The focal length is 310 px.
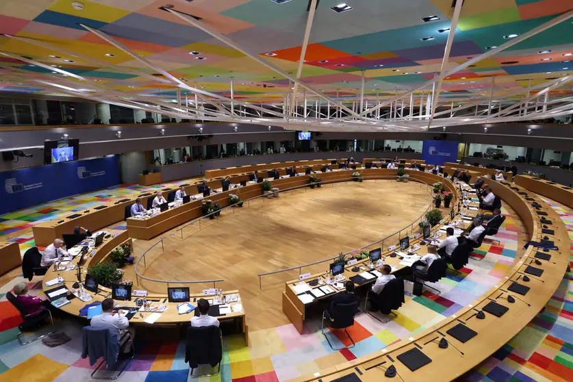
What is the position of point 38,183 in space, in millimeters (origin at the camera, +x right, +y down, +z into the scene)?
(-11338, -329, 14188)

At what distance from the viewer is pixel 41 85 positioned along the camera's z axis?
597 centimetres

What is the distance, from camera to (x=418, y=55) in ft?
17.7

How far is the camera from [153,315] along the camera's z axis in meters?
5.31

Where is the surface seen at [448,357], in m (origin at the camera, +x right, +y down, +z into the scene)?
(2.06, 2.11, 3.94)

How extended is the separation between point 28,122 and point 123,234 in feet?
31.4

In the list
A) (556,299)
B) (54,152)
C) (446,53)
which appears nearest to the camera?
(446,53)

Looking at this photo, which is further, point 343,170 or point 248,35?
point 343,170

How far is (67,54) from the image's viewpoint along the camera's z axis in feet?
17.3

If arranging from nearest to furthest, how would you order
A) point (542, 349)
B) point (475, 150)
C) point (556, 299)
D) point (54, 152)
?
point (542, 349), point (556, 299), point (54, 152), point (475, 150)

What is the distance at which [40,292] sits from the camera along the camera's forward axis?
677 centimetres

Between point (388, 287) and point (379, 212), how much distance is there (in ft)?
27.3

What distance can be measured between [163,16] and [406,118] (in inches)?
327

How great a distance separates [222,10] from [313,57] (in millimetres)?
2559

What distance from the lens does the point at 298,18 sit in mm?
3490

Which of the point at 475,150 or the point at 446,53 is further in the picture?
the point at 475,150

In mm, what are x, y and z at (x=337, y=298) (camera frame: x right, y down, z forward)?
(890, 1895, 5449)

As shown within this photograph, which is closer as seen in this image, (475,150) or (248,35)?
(248,35)

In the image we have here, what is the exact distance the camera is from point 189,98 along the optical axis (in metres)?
16.1

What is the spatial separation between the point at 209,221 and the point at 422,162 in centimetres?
1739

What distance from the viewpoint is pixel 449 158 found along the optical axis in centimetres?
2256

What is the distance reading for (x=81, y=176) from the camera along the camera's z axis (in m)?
16.5

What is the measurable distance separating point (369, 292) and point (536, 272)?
329cm
